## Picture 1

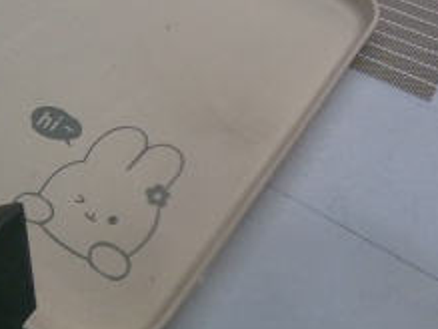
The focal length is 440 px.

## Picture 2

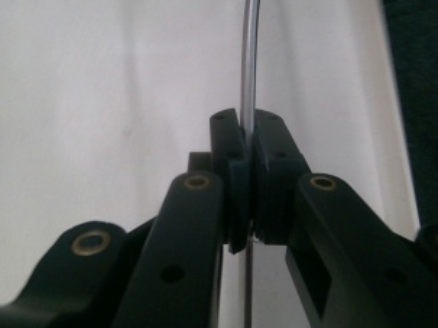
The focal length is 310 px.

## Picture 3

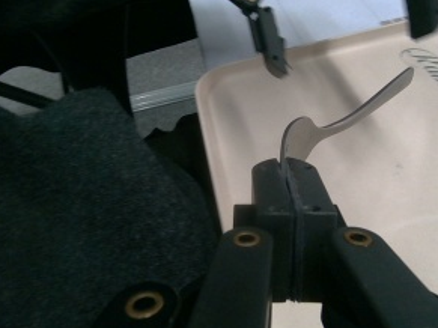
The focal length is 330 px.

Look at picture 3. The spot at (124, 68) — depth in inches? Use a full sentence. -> The spot at (124, 68) is at a depth of 17.2 in.
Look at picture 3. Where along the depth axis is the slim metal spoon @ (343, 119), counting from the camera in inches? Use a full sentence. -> The slim metal spoon @ (343, 119) appears at a camera distance of 10.1 in.
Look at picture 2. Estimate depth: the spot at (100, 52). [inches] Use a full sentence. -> The camera's distance to the spot at (100, 52) comes out to 6.2 in.
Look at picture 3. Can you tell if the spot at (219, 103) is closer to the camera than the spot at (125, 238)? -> No
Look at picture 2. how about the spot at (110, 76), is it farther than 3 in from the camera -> Yes
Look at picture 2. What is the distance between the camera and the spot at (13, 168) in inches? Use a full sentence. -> The range from the camera to the spot at (13, 168) is 5.9 in.
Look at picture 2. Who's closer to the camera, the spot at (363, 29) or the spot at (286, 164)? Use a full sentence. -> Looking at the spot at (363, 29) and the spot at (286, 164), the camera sits closer to the spot at (286, 164).
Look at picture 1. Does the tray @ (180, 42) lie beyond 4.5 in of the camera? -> Yes
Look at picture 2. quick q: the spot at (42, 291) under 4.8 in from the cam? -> Yes
